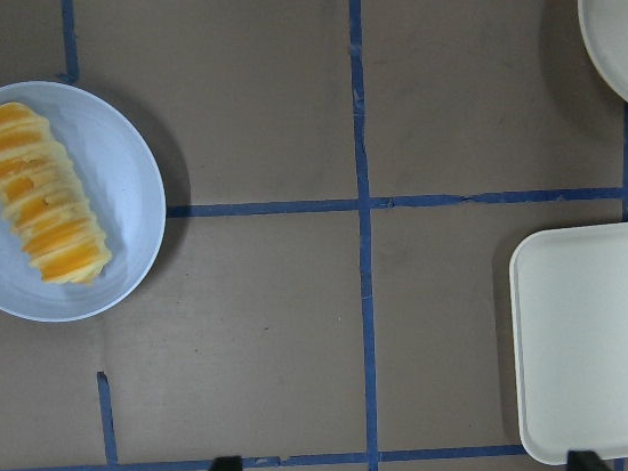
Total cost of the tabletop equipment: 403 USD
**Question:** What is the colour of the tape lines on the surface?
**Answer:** The tape lines are blue.

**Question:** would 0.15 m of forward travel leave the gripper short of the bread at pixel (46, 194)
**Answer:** Yes.

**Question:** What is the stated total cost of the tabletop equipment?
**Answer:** 403 USD

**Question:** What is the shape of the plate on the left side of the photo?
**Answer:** The plate on the left is round.

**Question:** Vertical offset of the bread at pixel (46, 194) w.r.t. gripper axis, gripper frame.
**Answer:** Up by 0.092 m.

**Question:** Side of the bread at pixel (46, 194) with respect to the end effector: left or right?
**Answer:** Left.

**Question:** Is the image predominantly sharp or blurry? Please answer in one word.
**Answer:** Sharp

